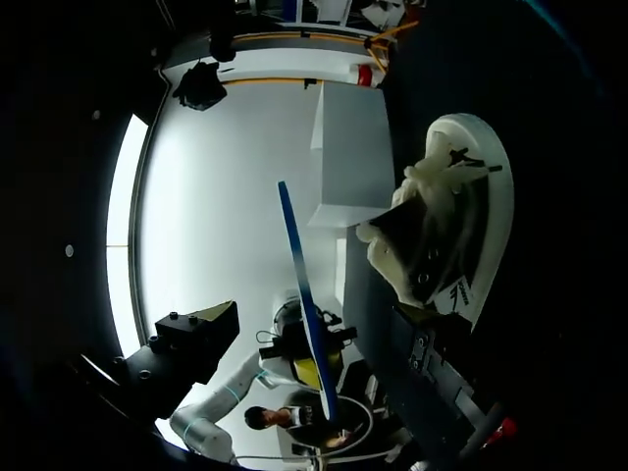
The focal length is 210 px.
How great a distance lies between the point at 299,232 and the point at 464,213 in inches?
60.80

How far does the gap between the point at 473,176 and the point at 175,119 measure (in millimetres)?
2431

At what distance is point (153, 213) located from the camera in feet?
5.006

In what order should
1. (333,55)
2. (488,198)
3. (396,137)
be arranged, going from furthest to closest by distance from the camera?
(333,55)
(396,137)
(488,198)

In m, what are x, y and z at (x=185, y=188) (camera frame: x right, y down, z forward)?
(-1.150, -0.396, 1.559)

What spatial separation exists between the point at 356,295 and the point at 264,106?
1785 mm

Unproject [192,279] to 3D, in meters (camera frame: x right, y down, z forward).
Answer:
(-1.073, 0.401, 1.560)

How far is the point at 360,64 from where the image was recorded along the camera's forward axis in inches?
61.58

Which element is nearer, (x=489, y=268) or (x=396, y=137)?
(x=489, y=268)

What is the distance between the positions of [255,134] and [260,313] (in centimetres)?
152.8

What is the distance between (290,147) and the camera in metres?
1.631

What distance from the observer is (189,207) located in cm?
156.2

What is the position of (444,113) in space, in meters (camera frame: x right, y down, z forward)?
(0.168, -0.156, 0.197)

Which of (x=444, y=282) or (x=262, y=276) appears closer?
(x=444, y=282)

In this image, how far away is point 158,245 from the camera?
153.0cm

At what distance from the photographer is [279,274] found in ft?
5.345

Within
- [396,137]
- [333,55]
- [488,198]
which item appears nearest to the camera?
[488,198]

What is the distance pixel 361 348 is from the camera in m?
0.495

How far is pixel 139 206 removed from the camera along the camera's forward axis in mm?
1505

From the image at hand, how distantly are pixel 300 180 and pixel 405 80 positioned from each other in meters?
1.410

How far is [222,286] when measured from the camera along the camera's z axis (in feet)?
5.201

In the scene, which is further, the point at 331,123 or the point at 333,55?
the point at 333,55

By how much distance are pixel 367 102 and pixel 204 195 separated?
5.258ft
